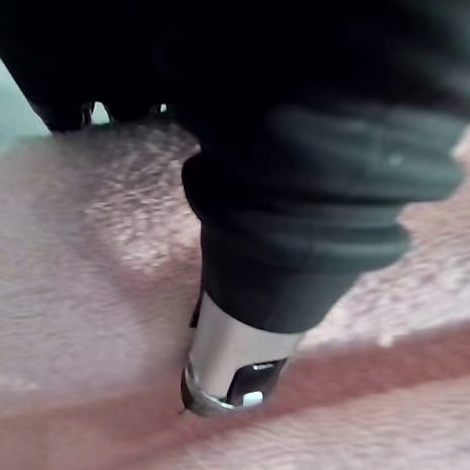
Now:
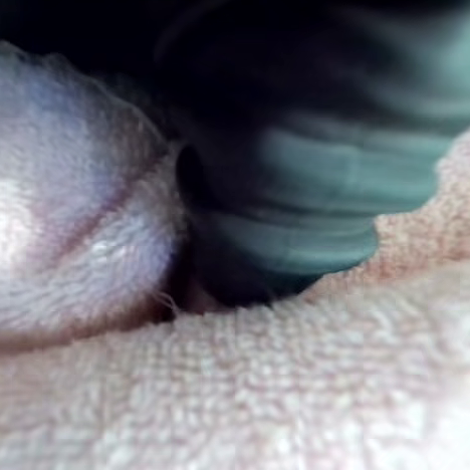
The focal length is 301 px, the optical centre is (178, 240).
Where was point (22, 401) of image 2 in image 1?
out of view
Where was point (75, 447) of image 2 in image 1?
out of view
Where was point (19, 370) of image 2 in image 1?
out of view
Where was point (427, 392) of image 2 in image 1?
out of view
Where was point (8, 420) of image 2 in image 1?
out of view
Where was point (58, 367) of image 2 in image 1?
out of view
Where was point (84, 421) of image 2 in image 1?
out of view
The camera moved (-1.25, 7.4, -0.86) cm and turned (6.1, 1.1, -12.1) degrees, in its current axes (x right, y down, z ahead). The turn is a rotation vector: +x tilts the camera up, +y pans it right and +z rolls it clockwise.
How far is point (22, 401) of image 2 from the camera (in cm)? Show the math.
Match in image 1: out of view, so can't triangulate
Depth ≈ 7.5 cm
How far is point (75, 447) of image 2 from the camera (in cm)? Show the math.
Match in image 1: out of view, so can't triangulate
Depth ≈ 6.4 cm
